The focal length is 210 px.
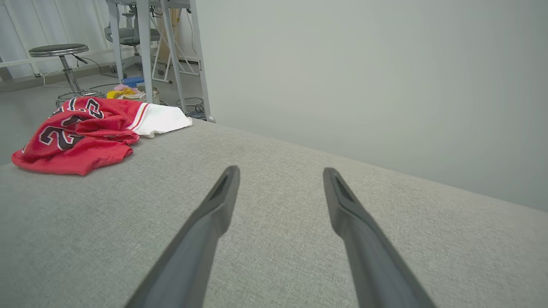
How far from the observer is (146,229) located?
0.816ft

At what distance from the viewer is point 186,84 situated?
2224 mm

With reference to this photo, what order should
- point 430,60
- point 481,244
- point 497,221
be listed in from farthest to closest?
point 430,60 > point 497,221 > point 481,244

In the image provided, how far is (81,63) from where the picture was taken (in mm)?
2310

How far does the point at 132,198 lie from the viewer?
291mm

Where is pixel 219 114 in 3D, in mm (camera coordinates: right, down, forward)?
(-219, -157, 849)

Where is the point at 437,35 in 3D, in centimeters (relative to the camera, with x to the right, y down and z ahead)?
(34.5, -24.8, 42.7)

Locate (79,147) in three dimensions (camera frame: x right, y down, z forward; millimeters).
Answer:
(-357, -10, 373)

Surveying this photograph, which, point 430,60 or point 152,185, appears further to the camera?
point 430,60

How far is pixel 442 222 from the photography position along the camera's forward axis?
27.5cm

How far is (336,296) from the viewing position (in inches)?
7.54

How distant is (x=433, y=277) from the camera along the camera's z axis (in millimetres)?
208

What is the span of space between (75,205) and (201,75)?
0.638 m

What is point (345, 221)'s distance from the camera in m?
0.078

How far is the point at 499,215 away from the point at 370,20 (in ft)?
1.475

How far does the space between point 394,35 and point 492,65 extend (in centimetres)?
20.4

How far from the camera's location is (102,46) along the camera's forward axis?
7.876ft

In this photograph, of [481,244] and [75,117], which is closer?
[481,244]

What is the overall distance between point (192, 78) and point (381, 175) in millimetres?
2580

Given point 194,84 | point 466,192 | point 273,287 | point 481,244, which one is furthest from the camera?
point 194,84

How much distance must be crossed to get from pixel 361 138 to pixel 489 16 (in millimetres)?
358

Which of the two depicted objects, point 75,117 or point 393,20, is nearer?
point 75,117

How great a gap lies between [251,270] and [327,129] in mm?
513
